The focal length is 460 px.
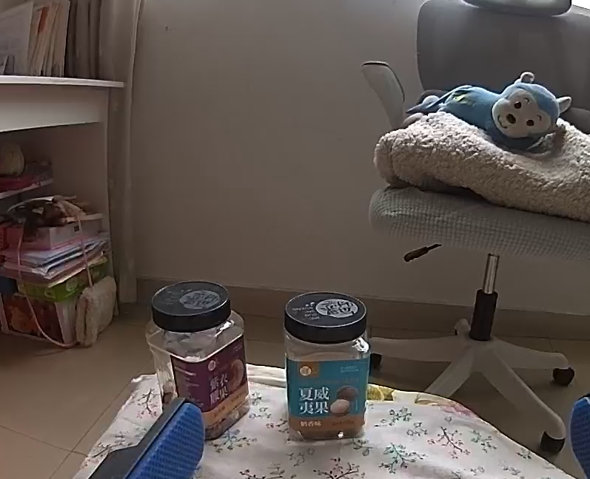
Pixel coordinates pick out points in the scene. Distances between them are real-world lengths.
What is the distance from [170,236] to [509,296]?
3.622ft

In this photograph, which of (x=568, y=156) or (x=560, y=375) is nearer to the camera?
(x=568, y=156)

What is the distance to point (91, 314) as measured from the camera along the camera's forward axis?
1.22 m

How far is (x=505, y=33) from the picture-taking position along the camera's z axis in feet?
3.37

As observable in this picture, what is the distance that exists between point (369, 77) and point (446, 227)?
39.1 cm

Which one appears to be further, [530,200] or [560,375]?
[560,375]

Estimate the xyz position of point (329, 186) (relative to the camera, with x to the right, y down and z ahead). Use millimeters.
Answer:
(100, -156, 1340)

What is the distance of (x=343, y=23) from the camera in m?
1.22

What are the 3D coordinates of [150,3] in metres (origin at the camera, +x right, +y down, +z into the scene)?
(-0.500, -0.761, 1.296)

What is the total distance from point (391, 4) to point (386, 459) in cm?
119.2

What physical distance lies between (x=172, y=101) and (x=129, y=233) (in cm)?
43.0

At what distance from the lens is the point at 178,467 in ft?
0.33

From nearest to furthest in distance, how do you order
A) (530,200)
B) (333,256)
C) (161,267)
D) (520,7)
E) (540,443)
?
(530,200), (540,443), (520,7), (333,256), (161,267)

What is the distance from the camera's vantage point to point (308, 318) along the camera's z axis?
0.49 m

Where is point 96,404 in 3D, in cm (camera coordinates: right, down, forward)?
(-49.0, 37.5, 97.1)

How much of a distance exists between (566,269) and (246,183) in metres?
1.03

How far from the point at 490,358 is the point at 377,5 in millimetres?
1010

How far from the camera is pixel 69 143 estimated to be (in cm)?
132.6

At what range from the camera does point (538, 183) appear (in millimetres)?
639

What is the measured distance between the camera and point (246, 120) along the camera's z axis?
1.34 m

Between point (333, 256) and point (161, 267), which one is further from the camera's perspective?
point (161, 267)

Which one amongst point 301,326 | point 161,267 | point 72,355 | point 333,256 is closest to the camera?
point 301,326

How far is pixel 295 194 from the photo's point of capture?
1.36m
